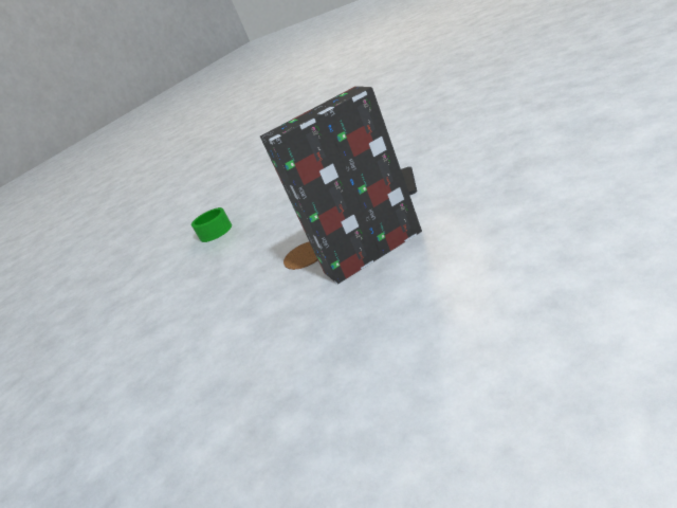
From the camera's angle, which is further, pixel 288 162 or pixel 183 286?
pixel 183 286

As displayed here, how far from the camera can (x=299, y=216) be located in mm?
936

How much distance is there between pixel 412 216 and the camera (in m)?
0.987

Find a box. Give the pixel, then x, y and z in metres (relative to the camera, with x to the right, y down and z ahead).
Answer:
(344, 182), at (0.010, -0.122, 0.905)

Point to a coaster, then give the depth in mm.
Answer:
(300, 257), 1096 mm

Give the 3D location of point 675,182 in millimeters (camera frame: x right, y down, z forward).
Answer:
(534, -113, 840)

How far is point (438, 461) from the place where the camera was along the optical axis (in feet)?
1.897

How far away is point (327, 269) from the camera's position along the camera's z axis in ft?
3.182

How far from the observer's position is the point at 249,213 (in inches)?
56.65

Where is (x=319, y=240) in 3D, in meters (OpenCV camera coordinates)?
(-0.032, -0.023, 0.919)

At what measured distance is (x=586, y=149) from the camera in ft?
3.400

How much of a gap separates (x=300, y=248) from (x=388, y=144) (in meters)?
0.324

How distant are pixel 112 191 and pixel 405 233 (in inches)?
67.57

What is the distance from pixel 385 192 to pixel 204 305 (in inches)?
17.40

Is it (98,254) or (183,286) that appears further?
(98,254)

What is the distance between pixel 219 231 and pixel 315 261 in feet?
1.335

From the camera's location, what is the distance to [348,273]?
0.964 metres

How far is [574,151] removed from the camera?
1.047 meters

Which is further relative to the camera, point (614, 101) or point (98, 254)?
point (98, 254)
